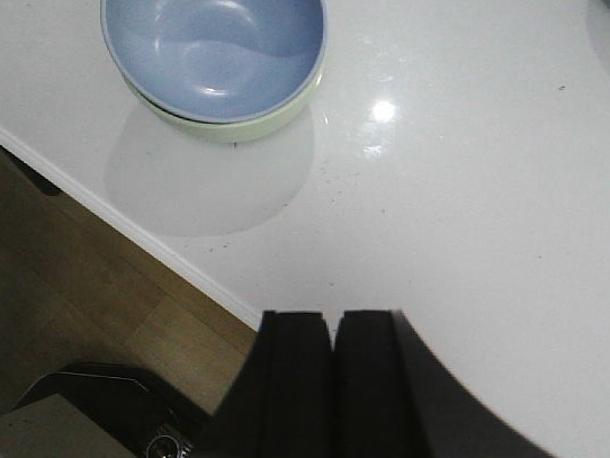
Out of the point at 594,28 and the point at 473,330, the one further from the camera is the point at 594,28.
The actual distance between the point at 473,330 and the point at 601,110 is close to 0.19 m.
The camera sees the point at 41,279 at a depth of 1.17 m.
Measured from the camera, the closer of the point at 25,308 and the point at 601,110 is the point at 601,110.
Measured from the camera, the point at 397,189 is 0.37 m away.
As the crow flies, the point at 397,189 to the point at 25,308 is 1.01 m.
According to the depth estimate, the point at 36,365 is 1.11 m from the camera.
